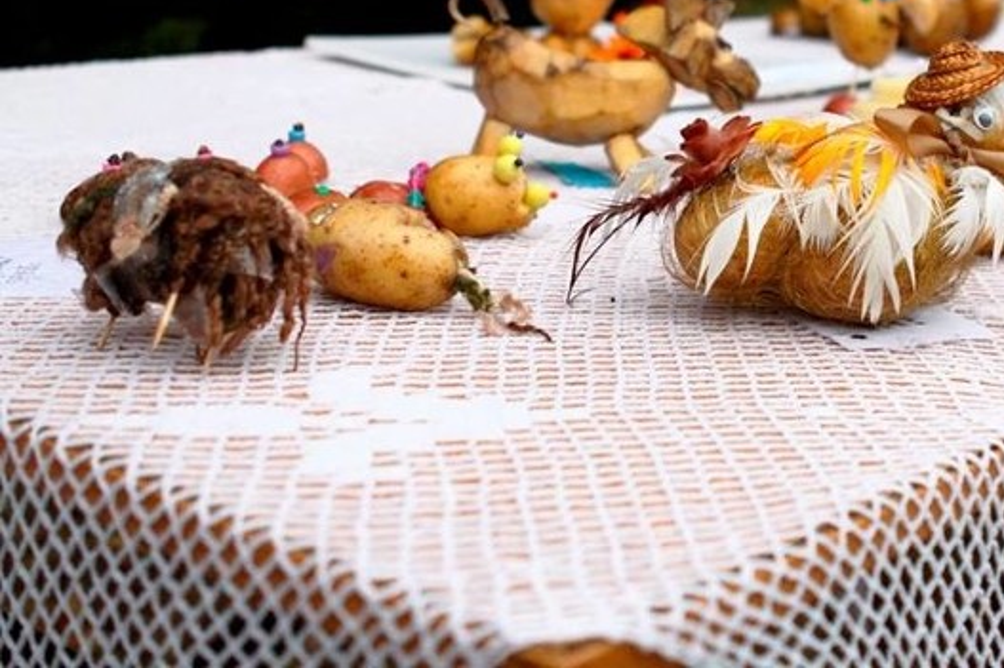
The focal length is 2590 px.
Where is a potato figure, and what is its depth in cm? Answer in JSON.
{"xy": [385, 255], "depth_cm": 104.2}
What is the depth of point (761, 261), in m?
1.037
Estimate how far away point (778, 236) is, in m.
1.031
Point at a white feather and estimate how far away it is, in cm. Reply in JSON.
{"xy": [888, 240], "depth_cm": 101.7}
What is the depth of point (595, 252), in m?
1.091
